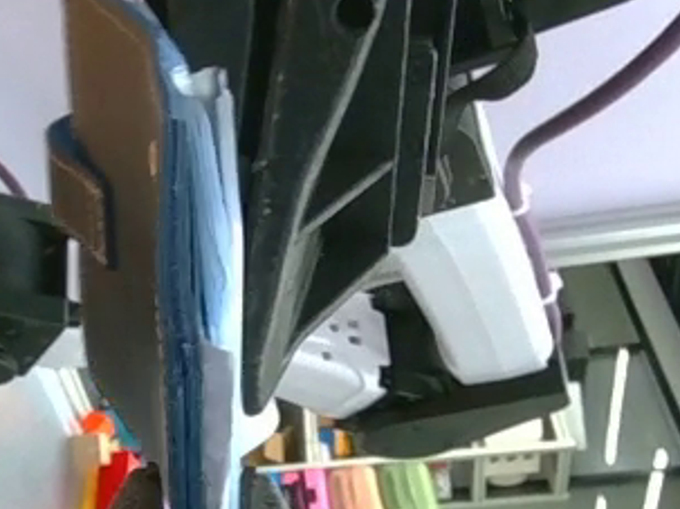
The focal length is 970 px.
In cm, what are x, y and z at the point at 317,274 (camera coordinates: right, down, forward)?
(-0.6, 0.5, 22.7)

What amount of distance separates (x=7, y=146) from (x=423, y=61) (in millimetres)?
626

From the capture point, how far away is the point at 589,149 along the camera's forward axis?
81.2 cm

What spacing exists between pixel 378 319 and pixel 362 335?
0.057ft

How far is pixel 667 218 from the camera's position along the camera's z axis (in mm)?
849

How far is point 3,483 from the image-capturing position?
723mm

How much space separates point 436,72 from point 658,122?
0.609 metres

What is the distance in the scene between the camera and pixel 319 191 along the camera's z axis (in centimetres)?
21.2

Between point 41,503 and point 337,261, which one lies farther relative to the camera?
point 41,503

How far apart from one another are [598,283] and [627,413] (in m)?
0.704

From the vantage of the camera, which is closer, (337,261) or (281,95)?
(281,95)

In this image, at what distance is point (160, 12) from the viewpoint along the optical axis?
21.8 centimetres

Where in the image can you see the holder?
[126,227]

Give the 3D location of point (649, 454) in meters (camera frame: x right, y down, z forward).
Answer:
(1.345, 0.885, 4.387)

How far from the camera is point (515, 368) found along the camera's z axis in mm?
531

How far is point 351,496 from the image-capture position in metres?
4.276

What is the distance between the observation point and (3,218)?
1.488ft
